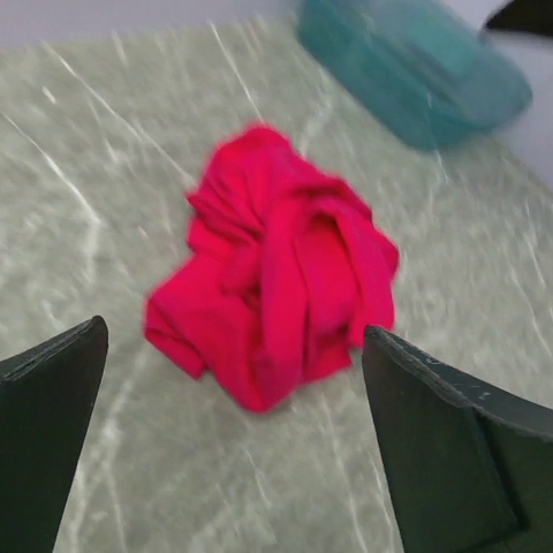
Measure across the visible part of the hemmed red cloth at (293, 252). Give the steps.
Real size ≈ 21.0 cm
Endpoints: (208, 369), (345, 182)
Size in pixels = √((345 − 208)² + (369 − 182)²) = 232 px
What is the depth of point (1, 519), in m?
0.089
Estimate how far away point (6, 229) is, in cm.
39.0
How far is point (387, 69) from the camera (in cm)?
59.7
